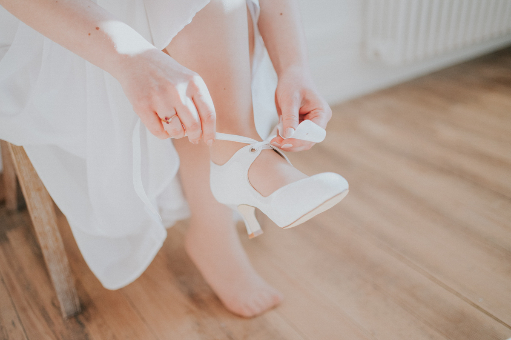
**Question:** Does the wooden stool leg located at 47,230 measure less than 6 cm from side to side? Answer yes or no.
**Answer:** yes

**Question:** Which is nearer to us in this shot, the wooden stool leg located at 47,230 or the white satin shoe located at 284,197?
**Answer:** white satin shoe

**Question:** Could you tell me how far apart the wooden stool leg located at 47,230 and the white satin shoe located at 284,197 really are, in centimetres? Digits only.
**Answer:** 41.4

